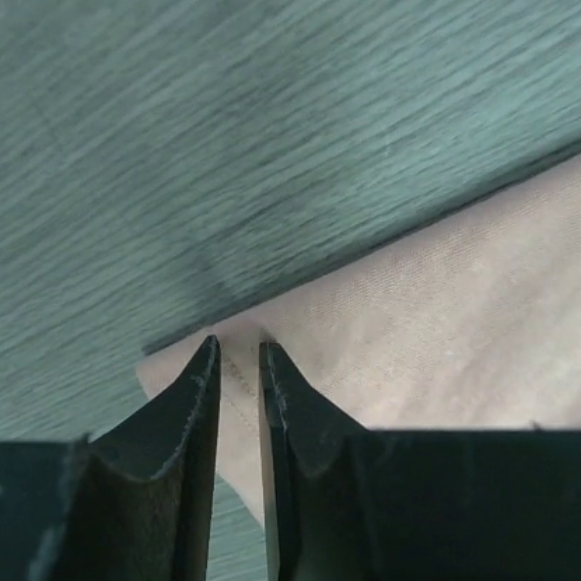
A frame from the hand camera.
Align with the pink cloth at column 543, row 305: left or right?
Right.
